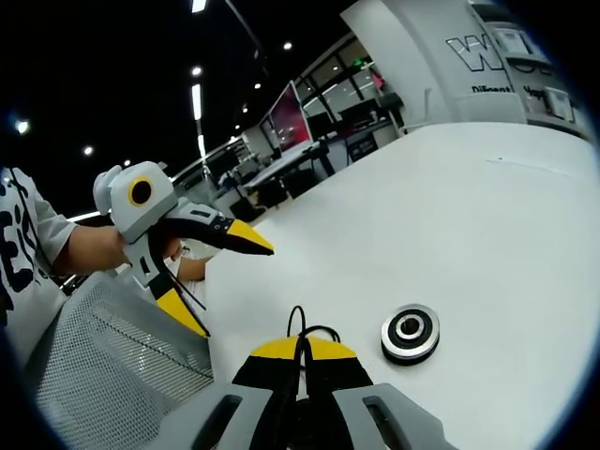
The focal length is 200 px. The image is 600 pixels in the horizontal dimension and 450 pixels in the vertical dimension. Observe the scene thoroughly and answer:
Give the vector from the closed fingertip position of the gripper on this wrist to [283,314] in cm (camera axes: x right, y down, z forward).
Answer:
(-2.5, 2.2, 7.8)

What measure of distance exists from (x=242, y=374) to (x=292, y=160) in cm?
58.9

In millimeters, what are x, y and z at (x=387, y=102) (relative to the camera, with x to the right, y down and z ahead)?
(943, -1498, 1664)

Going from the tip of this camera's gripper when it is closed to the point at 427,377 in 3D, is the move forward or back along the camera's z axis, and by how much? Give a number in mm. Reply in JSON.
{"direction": "back", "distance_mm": 41}

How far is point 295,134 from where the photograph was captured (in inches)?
24.71

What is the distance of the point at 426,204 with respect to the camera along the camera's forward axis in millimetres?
242

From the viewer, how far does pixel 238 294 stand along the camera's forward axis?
0.922ft

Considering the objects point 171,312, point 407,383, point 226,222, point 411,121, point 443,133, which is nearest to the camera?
point 407,383

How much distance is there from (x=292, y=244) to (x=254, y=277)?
0.085 meters

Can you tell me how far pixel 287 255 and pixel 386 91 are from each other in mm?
2397

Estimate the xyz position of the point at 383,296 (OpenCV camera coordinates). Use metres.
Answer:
(0.073, 0.053, 0.162)

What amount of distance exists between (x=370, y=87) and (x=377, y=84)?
36.76 inches

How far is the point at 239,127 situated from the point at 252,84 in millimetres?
1604

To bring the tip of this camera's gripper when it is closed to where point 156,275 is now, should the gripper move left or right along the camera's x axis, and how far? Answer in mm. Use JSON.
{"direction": "left", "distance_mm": 129}

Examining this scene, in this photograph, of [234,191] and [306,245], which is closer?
[306,245]

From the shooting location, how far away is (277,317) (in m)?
0.205

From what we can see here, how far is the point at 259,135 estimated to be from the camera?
4476mm

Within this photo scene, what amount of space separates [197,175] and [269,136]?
6.853 feet

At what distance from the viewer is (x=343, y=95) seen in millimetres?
2857

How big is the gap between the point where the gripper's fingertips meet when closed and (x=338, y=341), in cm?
3.9

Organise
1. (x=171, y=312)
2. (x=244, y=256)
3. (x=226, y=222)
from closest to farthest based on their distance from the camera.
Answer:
1. (x=171, y=312)
2. (x=226, y=222)
3. (x=244, y=256)

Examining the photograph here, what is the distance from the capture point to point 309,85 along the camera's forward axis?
10.492ft

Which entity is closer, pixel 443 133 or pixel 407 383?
pixel 407 383

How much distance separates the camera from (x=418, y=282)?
15.3 cm

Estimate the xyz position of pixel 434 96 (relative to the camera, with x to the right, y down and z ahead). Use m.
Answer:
(1.298, -1.396, 1.234)

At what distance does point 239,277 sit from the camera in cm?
33.0
